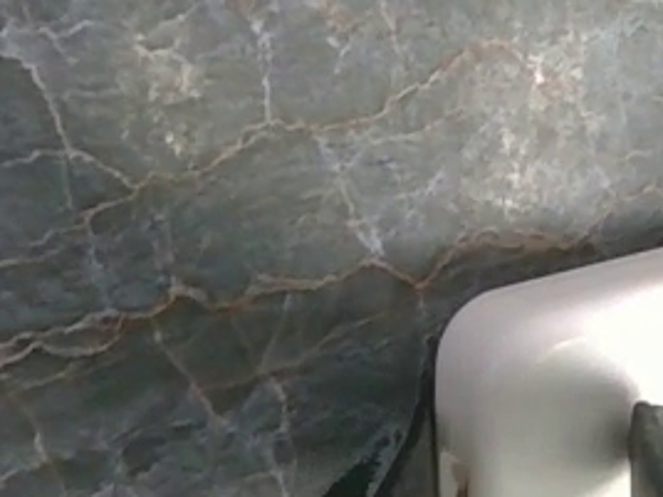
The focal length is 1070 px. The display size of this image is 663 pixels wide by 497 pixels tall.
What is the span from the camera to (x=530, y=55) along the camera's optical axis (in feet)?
0.473

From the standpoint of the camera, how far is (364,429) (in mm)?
147

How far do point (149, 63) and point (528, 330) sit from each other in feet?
0.182

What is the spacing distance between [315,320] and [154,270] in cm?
2.2

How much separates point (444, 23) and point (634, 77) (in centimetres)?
3.4

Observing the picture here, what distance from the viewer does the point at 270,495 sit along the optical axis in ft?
0.471

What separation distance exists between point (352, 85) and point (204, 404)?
0.043m

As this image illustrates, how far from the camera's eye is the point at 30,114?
0.391 ft

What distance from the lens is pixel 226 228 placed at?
132 mm

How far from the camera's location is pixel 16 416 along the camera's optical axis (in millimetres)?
127

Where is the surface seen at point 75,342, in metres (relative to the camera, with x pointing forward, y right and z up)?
(0.127, -0.028, -0.011)

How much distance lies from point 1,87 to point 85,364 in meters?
0.032

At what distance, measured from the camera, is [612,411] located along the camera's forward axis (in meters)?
0.143

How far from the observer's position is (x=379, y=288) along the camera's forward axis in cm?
14.3

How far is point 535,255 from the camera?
0.153 m

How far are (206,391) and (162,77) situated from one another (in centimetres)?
3.8

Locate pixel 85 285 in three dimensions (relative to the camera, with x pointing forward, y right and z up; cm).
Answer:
(12.6, -2.6, -0.4)

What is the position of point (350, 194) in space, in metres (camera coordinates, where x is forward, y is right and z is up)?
(0.138, 0.003, 0.007)
